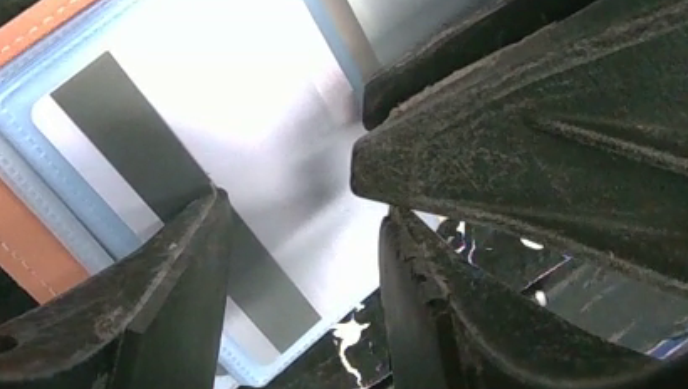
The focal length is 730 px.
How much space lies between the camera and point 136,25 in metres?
0.13

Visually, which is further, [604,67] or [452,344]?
[604,67]

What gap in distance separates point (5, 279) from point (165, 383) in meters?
0.08

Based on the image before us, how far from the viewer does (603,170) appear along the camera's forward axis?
0.12 metres

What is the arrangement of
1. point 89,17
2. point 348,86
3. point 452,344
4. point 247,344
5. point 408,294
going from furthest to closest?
point 247,344 > point 348,86 > point 89,17 > point 408,294 > point 452,344

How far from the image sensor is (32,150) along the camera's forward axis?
13.4cm

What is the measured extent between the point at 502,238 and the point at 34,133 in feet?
0.45

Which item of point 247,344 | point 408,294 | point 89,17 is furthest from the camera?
point 247,344

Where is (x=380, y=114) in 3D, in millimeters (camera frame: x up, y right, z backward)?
(17, 7, -152)

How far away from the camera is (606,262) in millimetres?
129

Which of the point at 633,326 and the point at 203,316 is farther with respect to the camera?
the point at 633,326

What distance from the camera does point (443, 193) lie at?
0.13 metres

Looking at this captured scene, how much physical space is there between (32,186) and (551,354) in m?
0.10

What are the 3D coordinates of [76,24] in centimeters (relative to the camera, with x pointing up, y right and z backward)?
(3.2, -5.0, -13.0)

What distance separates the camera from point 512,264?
0.22 meters

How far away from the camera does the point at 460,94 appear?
12.0cm

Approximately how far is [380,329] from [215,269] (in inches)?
3.35

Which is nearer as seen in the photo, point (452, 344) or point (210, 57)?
point (452, 344)

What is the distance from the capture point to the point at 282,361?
181 millimetres

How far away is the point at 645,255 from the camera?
0.13 meters

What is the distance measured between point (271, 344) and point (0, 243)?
66mm

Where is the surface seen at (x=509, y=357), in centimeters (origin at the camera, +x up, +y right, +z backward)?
(-1.6, 1.6, -7.3)

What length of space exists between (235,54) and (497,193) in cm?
5.7
